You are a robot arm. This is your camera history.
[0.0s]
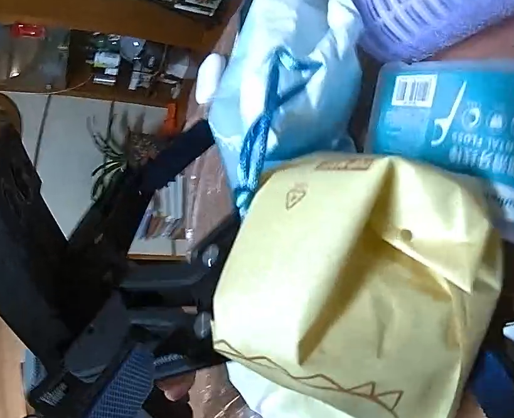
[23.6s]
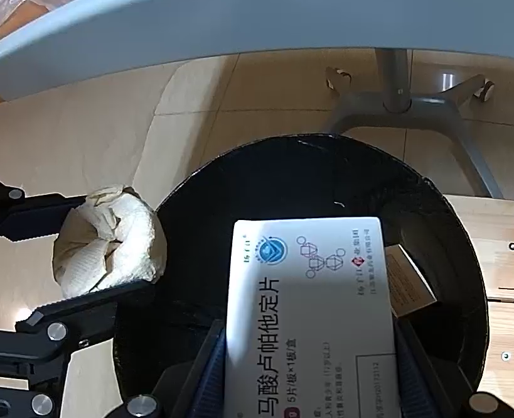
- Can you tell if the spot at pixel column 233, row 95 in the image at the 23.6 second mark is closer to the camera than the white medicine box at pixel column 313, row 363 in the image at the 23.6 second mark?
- No.
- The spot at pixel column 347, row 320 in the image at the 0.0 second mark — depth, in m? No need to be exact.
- 0.1 meters.
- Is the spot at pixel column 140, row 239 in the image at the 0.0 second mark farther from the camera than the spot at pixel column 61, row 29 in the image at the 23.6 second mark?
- Yes.
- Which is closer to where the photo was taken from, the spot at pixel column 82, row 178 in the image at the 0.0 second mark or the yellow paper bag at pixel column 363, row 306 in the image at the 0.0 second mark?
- The yellow paper bag at pixel column 363, row 306 in the image at the 0.0 second mark.
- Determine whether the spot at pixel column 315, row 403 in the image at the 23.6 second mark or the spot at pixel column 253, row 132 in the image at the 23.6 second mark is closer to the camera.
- The spot at pixel column 315, row 403 in the image at the 23.6 second mark.
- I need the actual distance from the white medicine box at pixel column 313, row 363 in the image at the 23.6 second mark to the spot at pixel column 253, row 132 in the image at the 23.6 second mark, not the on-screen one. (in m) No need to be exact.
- 1.1 meters.
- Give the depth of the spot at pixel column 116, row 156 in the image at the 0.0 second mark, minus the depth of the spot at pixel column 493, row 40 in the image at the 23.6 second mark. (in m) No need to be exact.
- 1.7 meters.
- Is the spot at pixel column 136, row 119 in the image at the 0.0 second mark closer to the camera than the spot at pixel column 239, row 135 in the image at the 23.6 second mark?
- No.
